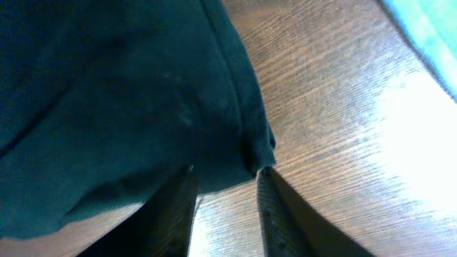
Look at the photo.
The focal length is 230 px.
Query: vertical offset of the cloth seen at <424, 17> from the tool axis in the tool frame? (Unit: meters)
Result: 0.073 meters up
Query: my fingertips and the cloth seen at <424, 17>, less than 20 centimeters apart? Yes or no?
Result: Yes
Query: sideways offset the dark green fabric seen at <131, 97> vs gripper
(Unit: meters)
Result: 0.053 meters left
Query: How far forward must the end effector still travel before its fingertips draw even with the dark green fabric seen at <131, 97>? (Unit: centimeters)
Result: 5.1 centimeters
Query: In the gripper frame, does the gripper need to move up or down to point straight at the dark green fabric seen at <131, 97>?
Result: Up
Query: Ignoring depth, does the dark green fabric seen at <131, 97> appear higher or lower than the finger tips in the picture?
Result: Higher
